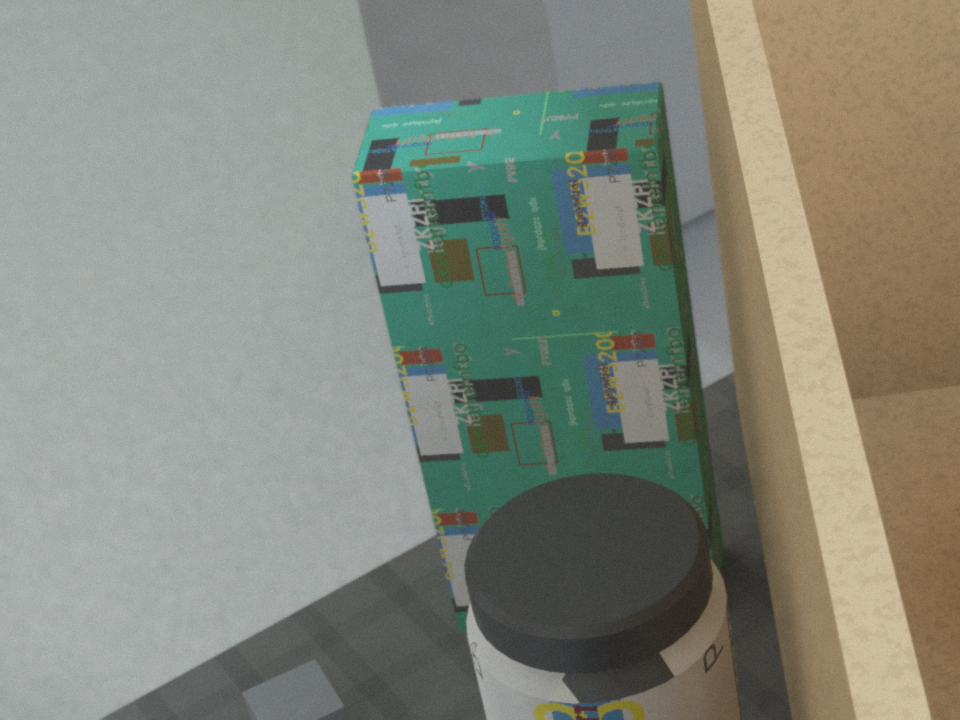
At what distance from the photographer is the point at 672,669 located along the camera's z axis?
470mm

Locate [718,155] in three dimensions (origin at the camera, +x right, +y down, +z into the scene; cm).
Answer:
(6.6, -5.7, 56.1)

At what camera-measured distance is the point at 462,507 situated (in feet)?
2.02

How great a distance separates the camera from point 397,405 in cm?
217.4

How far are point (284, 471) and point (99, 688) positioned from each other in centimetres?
33.0

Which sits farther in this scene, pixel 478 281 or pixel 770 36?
pixel 770 36

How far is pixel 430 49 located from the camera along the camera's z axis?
2420 mm

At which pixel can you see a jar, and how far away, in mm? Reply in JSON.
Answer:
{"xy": [599, 606], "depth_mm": 464}

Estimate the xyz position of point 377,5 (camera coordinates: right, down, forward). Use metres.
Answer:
(-0.126, -0.437, 2.496)

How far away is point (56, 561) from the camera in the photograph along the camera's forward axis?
6.741 feet

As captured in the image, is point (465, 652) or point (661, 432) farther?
point (465, 652)

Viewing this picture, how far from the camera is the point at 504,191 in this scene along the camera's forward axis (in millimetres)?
547

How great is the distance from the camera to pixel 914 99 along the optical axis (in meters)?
0.64

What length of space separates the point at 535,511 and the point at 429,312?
0.321 ft

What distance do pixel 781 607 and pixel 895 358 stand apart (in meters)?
0.17

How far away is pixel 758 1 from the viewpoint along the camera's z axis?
619mm

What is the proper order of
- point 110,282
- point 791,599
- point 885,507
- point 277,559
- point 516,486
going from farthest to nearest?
1. point 110,282
2. point 277,559
3. point 885,507
4. point 516,486
5. point 791,599

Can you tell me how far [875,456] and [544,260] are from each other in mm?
177
